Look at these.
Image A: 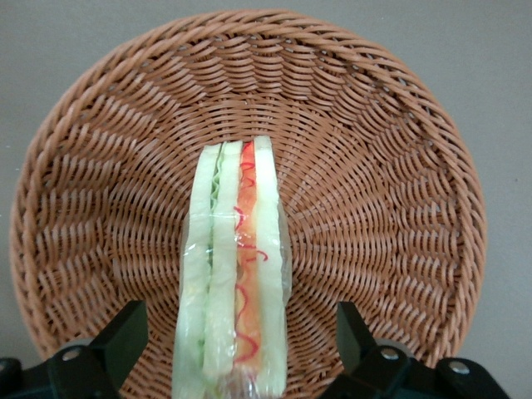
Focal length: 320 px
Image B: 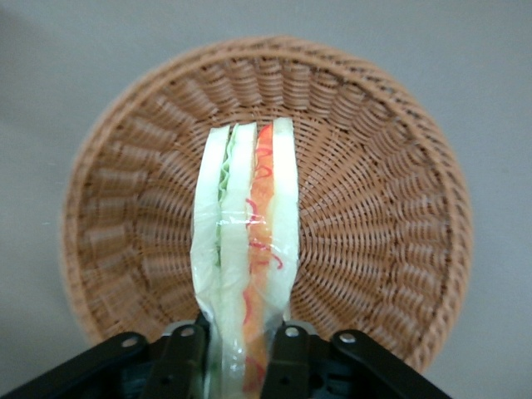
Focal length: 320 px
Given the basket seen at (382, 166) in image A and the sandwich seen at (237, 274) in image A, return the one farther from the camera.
the basket
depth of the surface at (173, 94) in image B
~0.228 m
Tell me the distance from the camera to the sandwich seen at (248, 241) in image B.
~0.136 m
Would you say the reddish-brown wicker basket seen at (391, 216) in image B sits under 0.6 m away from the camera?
yes
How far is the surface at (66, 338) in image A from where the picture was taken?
~0.209 m
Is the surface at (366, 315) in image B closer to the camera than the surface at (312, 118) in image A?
no
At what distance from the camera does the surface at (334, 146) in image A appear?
~0.234 m
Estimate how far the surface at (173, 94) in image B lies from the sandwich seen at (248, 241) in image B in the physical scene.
~0.143 m
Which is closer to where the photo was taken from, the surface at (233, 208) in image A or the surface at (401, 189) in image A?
the surface at (233, 208) in image A
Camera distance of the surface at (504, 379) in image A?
~0.276 m
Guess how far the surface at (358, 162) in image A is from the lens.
~0.236 m
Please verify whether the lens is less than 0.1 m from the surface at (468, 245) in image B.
no
